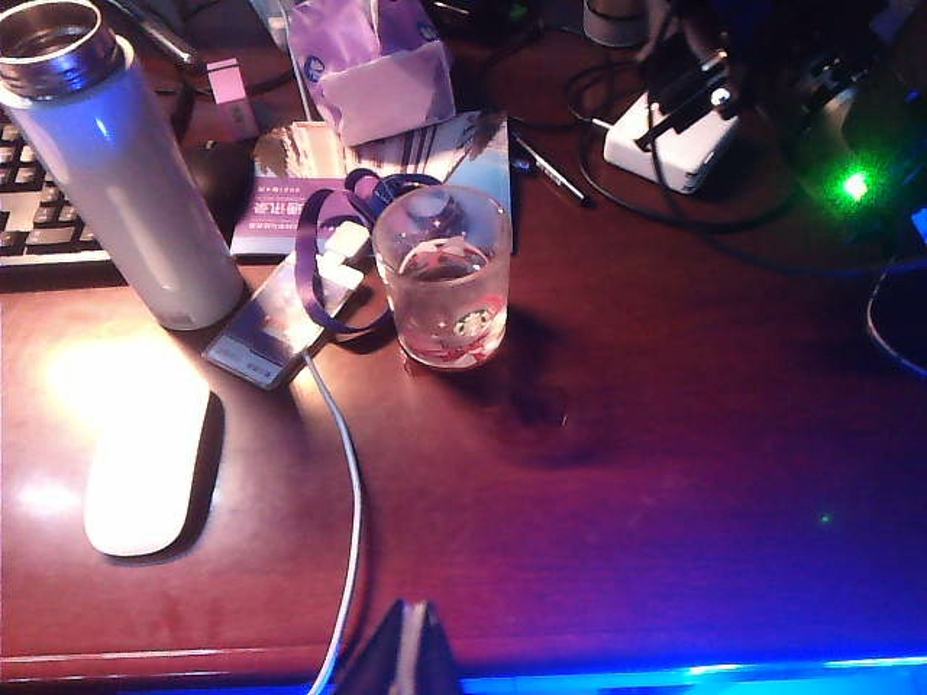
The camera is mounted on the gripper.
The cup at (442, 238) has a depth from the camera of 15 inches.
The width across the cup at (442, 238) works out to 3 inches.
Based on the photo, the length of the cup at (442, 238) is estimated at 4 inches.
